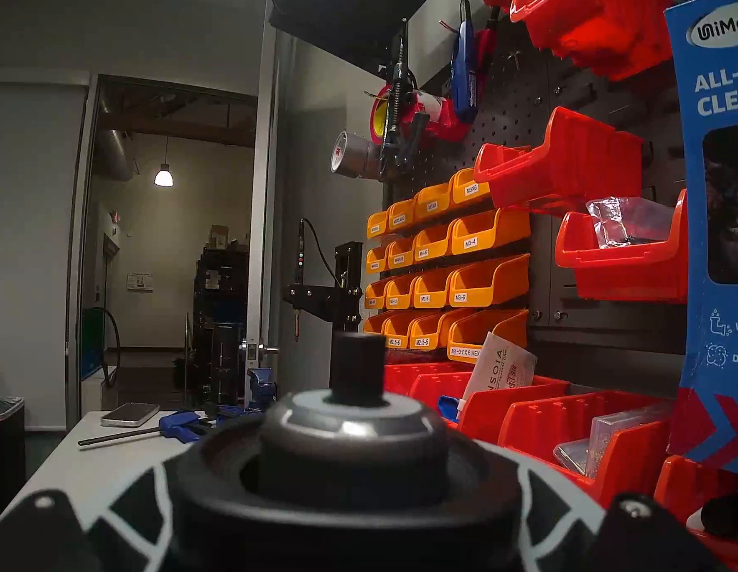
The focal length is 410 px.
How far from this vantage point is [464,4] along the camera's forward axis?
566 mm

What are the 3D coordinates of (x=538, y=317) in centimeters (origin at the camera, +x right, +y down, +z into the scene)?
(23.1, 4.0, 55.3)

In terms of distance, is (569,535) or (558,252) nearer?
(569,535)

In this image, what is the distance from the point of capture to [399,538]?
0.059m

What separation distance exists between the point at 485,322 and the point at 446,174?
1.043ft

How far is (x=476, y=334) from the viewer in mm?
609

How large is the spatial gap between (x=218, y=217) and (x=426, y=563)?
178.28 inches

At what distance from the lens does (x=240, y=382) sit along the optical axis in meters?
0.871

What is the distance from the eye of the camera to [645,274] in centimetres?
27.4

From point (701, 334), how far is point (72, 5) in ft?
10.208

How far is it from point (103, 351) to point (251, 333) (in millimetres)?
1705

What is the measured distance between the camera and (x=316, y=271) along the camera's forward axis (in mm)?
1580

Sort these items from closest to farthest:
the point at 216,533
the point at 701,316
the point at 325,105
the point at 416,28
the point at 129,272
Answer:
the point at 216,533, the point at 701,316, the point at 416,28, the point at 325,105, the point at 129,272

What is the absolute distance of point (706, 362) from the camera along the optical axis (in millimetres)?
181

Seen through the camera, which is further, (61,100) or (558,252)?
(61,100)

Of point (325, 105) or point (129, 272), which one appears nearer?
point (325, 105)

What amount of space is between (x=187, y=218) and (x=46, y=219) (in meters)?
2.172

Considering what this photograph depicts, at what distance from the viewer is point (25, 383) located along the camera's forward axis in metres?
1.845

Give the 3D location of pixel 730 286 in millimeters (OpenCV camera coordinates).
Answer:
(169, -3, 172)

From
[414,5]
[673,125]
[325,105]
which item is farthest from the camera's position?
[325,105]

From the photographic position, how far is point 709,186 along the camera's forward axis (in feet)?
0.595

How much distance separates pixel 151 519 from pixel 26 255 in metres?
2.563

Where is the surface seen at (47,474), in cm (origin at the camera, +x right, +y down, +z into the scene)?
(-40.9, 23.5, 42.9)
